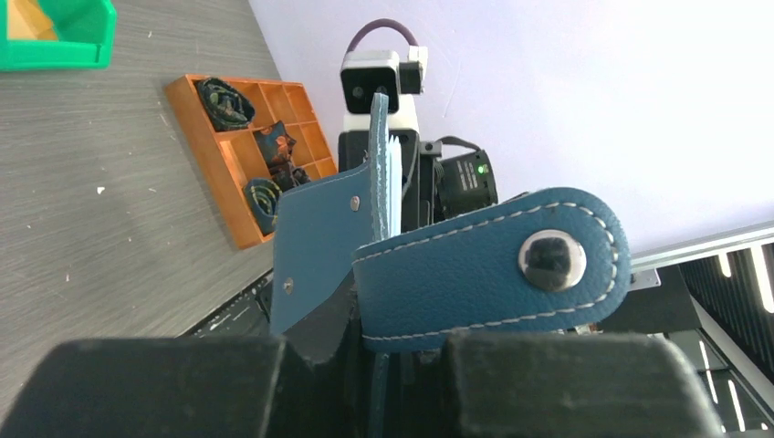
[request] so is the green bin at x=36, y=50 left of the tool tip or what
[reply] yes
